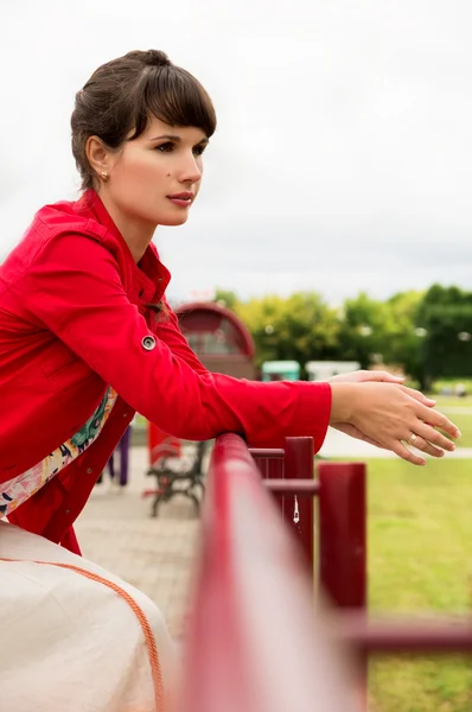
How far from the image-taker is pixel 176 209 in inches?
85.2

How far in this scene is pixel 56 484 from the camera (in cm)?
217

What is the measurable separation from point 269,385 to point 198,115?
600mm

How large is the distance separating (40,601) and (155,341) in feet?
1.64

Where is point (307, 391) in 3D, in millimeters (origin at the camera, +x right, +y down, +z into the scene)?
(138, 67, 2004)

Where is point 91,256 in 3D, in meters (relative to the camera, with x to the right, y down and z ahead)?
(-0.27, -0.18, 1.92)

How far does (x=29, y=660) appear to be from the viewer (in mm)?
1731

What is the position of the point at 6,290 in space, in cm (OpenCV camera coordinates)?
(-44, -12, 198)

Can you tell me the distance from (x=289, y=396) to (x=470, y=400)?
78.6m

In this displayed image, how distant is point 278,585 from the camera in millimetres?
604

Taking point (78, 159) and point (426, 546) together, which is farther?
point (426, 546)

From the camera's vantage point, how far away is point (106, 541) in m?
10.9

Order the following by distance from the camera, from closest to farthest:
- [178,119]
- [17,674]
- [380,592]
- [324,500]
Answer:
[324,500] < [17,674] < [178,119] < [380,592]

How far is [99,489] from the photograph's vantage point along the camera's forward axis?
16.7 m

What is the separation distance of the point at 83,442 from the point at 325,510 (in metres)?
1.07

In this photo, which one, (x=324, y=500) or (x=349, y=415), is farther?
(x=349, y=415)

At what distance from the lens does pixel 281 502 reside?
185 centimetres

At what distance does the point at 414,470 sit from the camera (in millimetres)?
20156

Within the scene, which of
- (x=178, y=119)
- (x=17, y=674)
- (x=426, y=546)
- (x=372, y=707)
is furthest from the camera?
(x=426, y=546)

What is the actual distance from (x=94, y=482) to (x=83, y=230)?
23.5 inches

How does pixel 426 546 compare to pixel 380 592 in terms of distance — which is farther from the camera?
pixel 426 546

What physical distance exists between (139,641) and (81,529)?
1022cm

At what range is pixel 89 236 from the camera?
196cm
